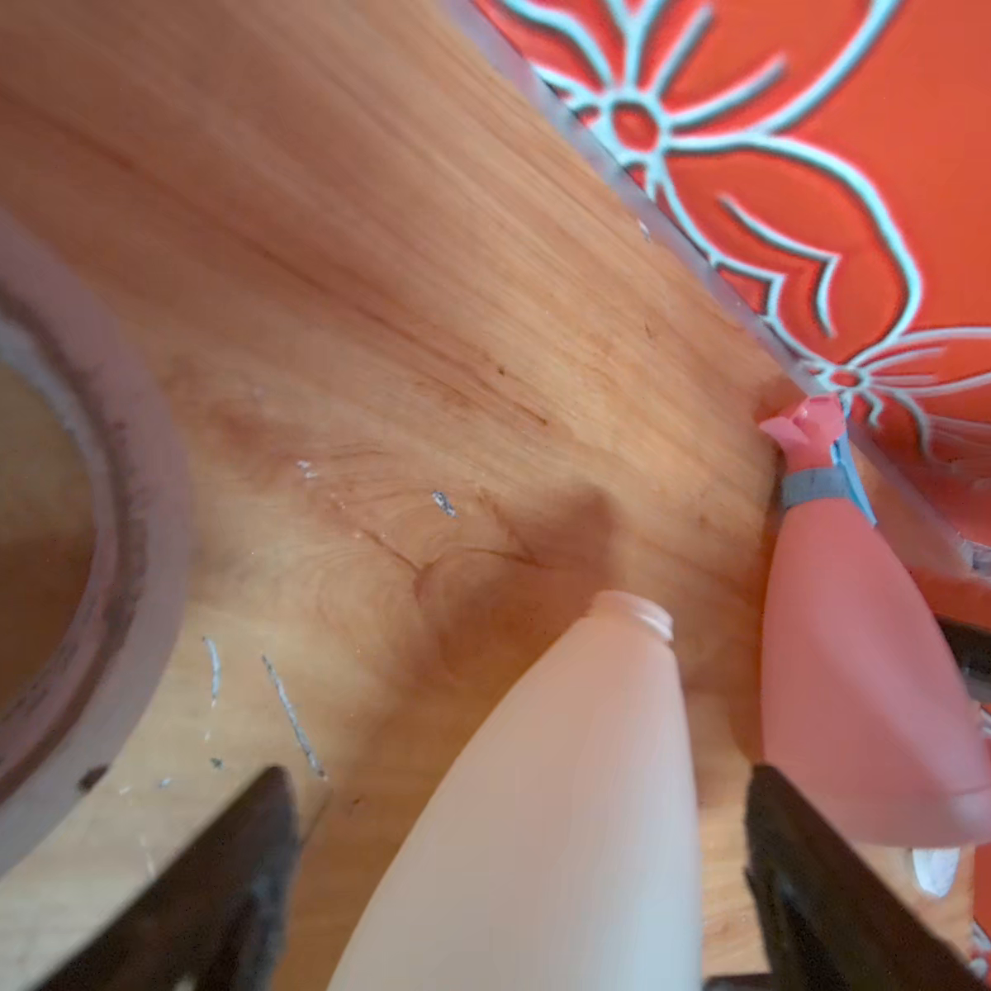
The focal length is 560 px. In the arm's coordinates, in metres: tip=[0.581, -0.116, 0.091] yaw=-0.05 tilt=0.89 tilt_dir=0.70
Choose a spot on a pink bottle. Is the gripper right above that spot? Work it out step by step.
Pink bottle: pixel (870, 727)
Where the gripper would land: (355, 706)
Gap right in the picture: about 0.186 m
Gap up in the picture: about -0.030 m
Picture right, in the arm's axes = (cos(yaw), sin(yaw)) = (cos(-0.05), sin(-0.05)) = (0.999, -0.050)
Picture up, in the arm's axes = (-sin(yaw), cos(yaw)) = (0.050, 0.999)
Move = gap right * picture right + gap up * picture up = 0.186 * (0.999, -0.050) + (-0.030) * (0.050, 0.999) = (0.184, -0.039) m
New position = tip + move = (0.581, -0.116) + (0.184, -0.039) = (0.765, -0.155) m
Distance to move = sqrt(0.184^2 + (-0.039)^2) = 0.188 m
Lined up (within 0.02 m)? 0.188 >= 0.02, so no
